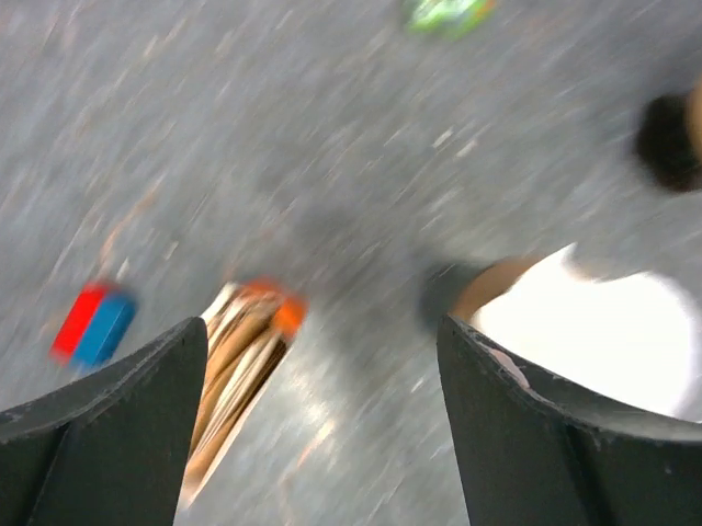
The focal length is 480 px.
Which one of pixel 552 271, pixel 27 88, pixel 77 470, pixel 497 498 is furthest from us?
pixel 27 88

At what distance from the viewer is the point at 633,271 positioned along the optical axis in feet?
1.479

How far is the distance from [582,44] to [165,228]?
416 millimetres

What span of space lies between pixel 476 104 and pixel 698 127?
0.548 ft

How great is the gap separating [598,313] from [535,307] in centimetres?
3.3

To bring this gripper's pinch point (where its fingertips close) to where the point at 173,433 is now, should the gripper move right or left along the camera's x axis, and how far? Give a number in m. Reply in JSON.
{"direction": "left", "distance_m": 0.032}

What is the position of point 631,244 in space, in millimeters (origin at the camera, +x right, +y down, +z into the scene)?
(258, -17, 450)

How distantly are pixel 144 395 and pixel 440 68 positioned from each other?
1.363 ft

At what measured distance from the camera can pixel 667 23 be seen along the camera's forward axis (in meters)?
0.447

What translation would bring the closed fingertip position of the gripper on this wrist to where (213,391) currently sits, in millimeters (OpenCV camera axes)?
(-81, 66, 158)

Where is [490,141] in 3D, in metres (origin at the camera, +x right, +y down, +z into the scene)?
(0.127, -0.110, 0.439)

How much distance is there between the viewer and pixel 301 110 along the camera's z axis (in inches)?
16.80

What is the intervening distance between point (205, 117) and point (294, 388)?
25.8cm

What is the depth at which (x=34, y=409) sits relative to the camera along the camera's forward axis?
0.076 metres

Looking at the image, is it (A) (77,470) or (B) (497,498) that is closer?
(A) (77,470)

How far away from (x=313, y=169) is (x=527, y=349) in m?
0.266

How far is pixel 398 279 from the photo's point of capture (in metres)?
0.436

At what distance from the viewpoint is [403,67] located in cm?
43.2

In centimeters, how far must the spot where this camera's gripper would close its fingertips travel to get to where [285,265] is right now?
28.5

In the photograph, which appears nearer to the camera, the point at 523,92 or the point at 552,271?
the point at 552,271

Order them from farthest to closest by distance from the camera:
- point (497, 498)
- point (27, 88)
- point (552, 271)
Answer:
point (27, 88)
point (552, 271)
point (497, 498)

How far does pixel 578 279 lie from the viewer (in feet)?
0.751

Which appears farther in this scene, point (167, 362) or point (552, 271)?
point (552, 271)

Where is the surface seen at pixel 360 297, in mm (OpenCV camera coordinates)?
(8, 31, 434)

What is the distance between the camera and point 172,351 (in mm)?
111

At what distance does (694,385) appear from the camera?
1.502ft

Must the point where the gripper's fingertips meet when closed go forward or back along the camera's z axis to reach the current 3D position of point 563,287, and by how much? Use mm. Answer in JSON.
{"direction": "forward", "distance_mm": 77}
